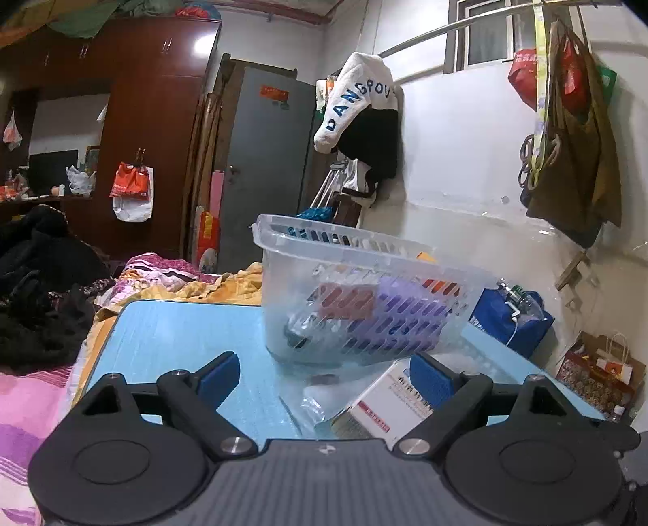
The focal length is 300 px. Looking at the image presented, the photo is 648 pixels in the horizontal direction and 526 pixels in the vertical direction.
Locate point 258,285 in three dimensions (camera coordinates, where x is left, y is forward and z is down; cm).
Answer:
(27.0, 124.1, -1.0)

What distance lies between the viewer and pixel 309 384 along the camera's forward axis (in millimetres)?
280

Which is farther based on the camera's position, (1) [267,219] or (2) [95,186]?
(2) [95,186]

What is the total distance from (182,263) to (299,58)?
2.592 meters

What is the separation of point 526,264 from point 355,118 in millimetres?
937

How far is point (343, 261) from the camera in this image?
0.262 meters

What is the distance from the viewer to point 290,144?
8.479ft

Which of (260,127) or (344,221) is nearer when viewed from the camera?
(344,221)

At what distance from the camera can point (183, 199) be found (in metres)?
2.124

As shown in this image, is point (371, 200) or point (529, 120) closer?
point (529, 120)

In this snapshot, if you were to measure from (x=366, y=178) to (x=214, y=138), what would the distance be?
167.7 cm

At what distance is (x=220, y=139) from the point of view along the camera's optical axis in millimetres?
2397

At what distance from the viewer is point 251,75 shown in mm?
2175

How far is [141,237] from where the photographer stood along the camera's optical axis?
2.041 metres

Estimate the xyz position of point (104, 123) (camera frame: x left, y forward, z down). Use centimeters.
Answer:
(167.7, 159.5, -126.4)

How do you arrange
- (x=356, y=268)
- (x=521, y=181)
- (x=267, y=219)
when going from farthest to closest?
(x=521, y=181), (x=267, y=219), (x=356, y=268)

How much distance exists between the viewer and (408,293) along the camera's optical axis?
304 mm

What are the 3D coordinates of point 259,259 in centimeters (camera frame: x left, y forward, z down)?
(60.6, 283.1, -27.3)

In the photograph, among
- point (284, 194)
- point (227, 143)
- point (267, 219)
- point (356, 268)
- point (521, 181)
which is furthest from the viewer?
point (284, 194)

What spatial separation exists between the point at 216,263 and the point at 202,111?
1391 millimetres

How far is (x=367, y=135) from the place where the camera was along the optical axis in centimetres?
132.3

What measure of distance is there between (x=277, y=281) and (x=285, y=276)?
11 mm

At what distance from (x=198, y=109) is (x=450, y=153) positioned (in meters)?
1.917
